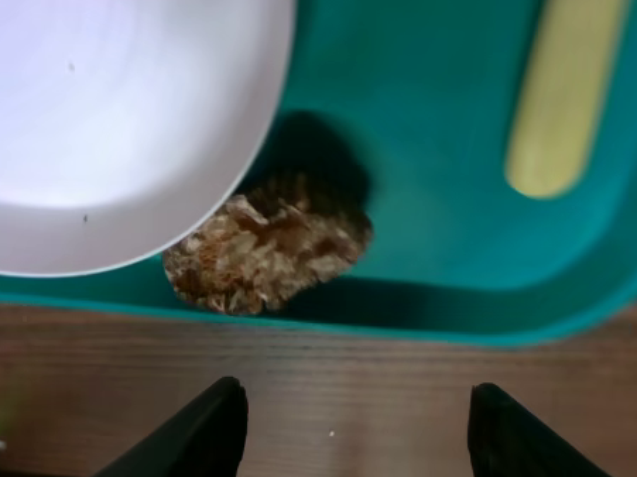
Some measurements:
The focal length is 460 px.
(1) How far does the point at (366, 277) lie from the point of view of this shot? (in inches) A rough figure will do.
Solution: 7 inches
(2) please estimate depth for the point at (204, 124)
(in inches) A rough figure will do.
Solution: 5 inches
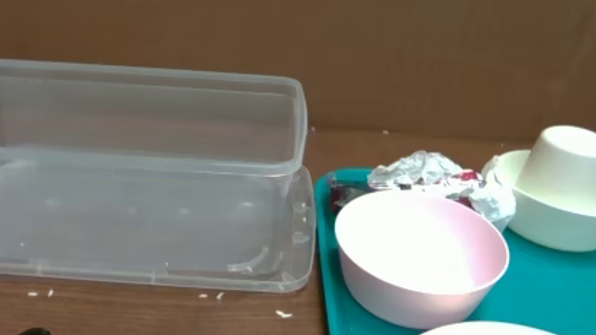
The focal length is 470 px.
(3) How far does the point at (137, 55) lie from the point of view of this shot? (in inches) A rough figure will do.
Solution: 22 inches
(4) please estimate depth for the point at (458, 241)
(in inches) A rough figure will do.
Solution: 14 inches
